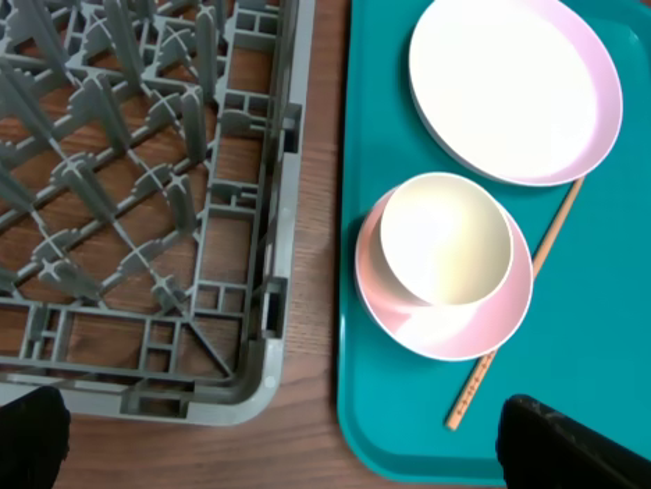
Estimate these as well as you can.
Q: How much does the wrist need to advance for the fingertips to be even with the teal tray located at 612,354, in centimetres? Tell me briefly.
A: Approx. 20 centimeters.
Q: How much does the wrist need to advance for the fingertips to be even with the dish rack located at 86,319, in centimetres? Tell me briefly.
A: Approx. 17 centimeters.
Q: Sideways distance, fingertips to the teal tray located at 612,354, in centimetres? Tell me briefly.
A: It comes to 25 centimeters right.
